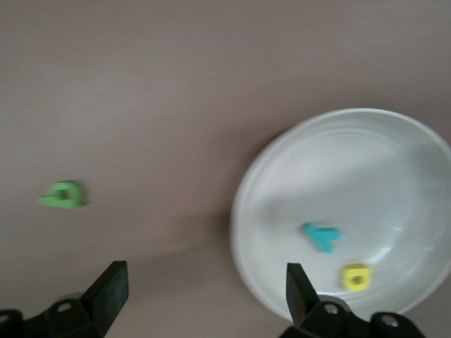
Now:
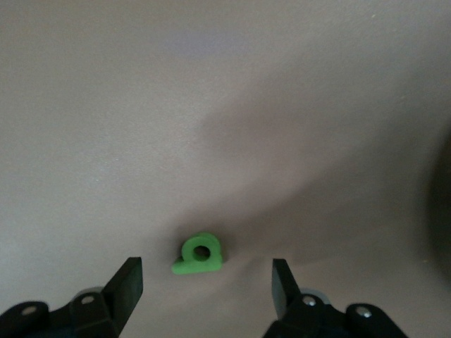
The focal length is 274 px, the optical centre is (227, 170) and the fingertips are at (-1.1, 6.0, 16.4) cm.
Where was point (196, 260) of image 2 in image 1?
[58, 199]
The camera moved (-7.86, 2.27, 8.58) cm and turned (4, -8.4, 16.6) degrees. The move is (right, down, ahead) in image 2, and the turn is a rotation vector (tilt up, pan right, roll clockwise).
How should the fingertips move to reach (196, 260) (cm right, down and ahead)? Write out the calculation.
In image 1: (58, 199)
Lens distortion: small
Without the rotation = (58, 199) rotated by (-4, 8.4, -16.6) degrees = (123, 255)
Shift in x = 123 - 196 = -73 px
Pixels from centre = 123 - 227 = -104 px
Depth = (focal length · move right - pixels from centre · move ahead) / shift = (274 · (-7.86) - (-104) · 8.58) / (-73) = (-2153.64 - (-892.32)) / (-73) = -1261.32 / (-73) = 17.3 cm
Right of the camera = (x - centre x) · depth / focal length = (196 - 227) · 17.3 / 274 = -2.0 cm
Down from the camera = (y - centre y) · depth / focal length = (260 - 170) · 17.3 / 274 = 5.7 cm
From the fingertips = (right, down, depth) - fingertips = (-2.0, 5.7, 17.3) - (-1.1, 6.0, 16.4) = (-0.9, -0.3, 0.9) cm
Between the fingers? maybe
